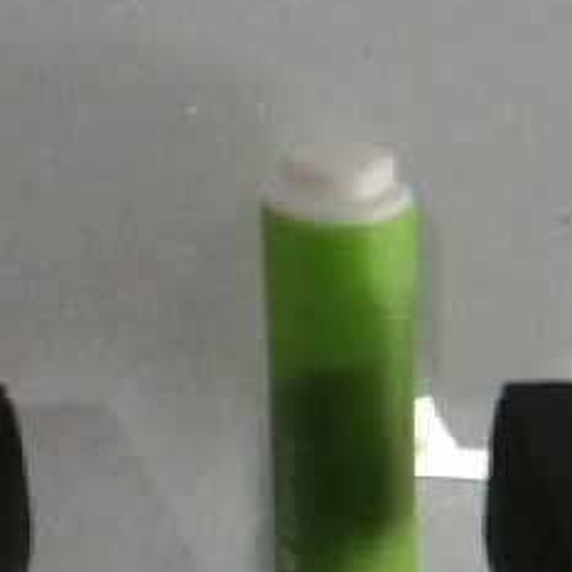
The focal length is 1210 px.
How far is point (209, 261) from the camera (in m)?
0.136
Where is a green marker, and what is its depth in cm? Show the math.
Location: (342, 224)
Opposite edges: (273, 460), (413, 460)
Size in pixels = 413 − 273 = 140 px
Real size ≈ 1.5 cm
Depth = focal length × real size ÷ size in pixels = 1210 × 1.5 ÷ 140 = 13.0 cm
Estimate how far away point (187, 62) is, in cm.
13.2
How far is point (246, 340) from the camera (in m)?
0.138
